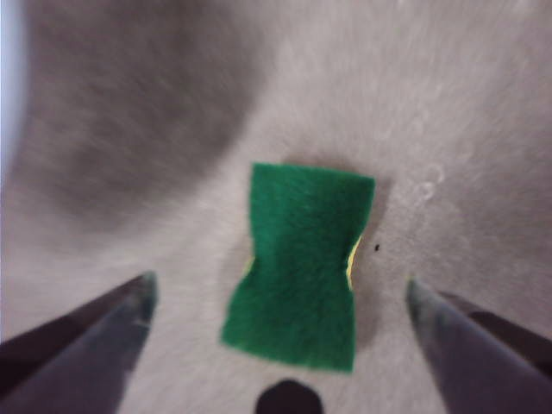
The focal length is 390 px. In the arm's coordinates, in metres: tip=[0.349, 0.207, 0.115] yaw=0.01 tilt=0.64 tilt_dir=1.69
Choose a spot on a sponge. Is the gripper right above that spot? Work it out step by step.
Sponge: at (302, 268)
Going straight down, the gripper lands at: (292, 291)
Error right in the picture ≈ 0.005 m
Error up in the picture ≈ 0.011 m
Picture right, in the arm's axes = (cos(yaw), sin(yaw)) = (cos(0.01), sin(0.01)) = (1.000, 0.010)
Picture up, in the arm's axes = (-sin(yaw), cos(yaw)) = (-0.010, 1.000)
Move = error right × picture right + error up × picture up = 0.005 × (1.000, 0.010) + 0.011 × (-0.010, 1.000) = (0.005, 0.011) m
Goal = tip + move = (0.349, 0.207) + (0.005, 0.011) = (0.354, 0.218) m
Length of the move = √(0.005² + 0.011²) = 0.012 m
Lined up (within 0.02 m)? 0.012 < 0.02, so yes
